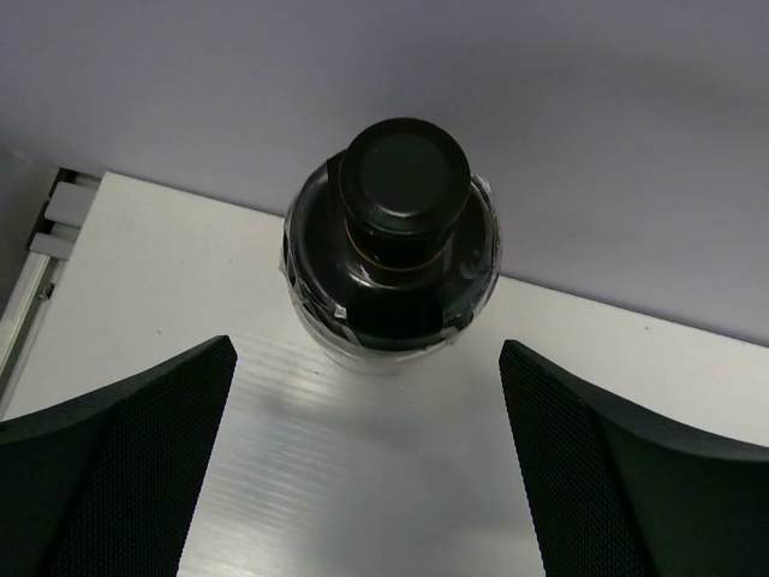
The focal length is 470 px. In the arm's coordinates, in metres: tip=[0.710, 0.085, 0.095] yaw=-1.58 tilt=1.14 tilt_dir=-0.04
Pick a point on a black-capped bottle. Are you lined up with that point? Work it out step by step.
Black-capped bottle: at (391, 230)
Where the gripper would land if lowered vertically: (363, 347)
Offset right in the picture ≈ 0.003 m
Offset up in the picture ≈ 0.008 m
Picture right, in the arm's axes = (cos(yaw), sin(yaw)) = (cos(-1.58), sin(-1.58)) = (-0.009, -1.000)
Picture up, in the arm's axes = (-sin(yaw), cos(yaw)) = (1.000, -0.009)
Move = offset right · picture right + offset up · picture up = 0.003 · (-0.009, -1.000) + 0.008 · (1.000, -0.009) = (0.008, -0.003) m
New position = tip + move = (0.710, 0.085) + (0.008, -0.003) = (0.718, 0.082) m
Length of the move = √(0.008² + (-0.003)²) = 0.009 m
Lined up (within 0.02 m)? 0.009 < 0.02, so yes
